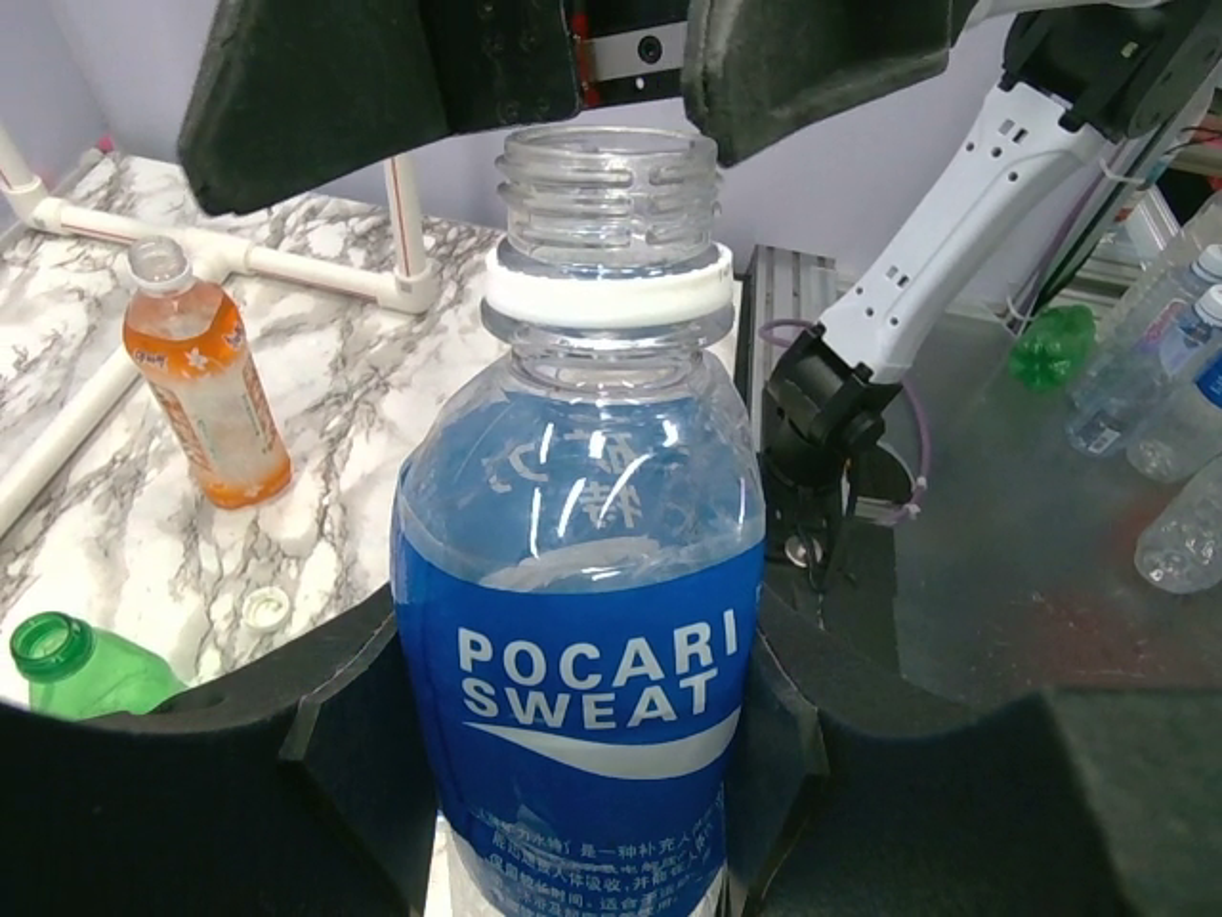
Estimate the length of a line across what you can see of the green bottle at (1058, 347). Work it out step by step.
Physical span ≈ 6.1 cm
Edges: (1030, 327), (1081, 364)
Span in pixels = sqrt((1081 - 1030)^2 + (364 - 327)^2) = 63 px
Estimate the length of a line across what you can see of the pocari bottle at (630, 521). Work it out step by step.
Physical span ≈ 4.8 cm
Edges: (394, 521), (762, 521)
Span in pixels = 762 - 394 = 368 px
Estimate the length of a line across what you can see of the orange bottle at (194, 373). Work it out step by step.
Physical span ≈ 6.3 cm
Edges: (155, 394), (248, 346)
Span in pixels = sqrt((248 - 155)^2 + (394 - 346)^2) = 105 px
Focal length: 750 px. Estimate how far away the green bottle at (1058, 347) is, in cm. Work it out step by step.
Depth = focal length * physical span / span in pixels = 750 * 6.1 / 63 = 72.6 cm
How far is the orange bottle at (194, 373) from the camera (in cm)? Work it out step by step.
Depth = focal length * physical span / span in pixels = 750 * 6.3 / 105 = 45.0 cm
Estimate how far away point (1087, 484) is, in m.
0.697
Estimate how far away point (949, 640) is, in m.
0.580
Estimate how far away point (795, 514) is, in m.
0.620
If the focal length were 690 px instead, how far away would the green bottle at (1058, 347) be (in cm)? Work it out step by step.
Depth = focal length * physical span / span in pixels = 690 * 6.1 / 63 = 66.8 cm
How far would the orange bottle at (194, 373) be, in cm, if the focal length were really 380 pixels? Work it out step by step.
Depth = focal length * physical span / span in pixels = 380 * 6.3 / 105 = 22.8 cm
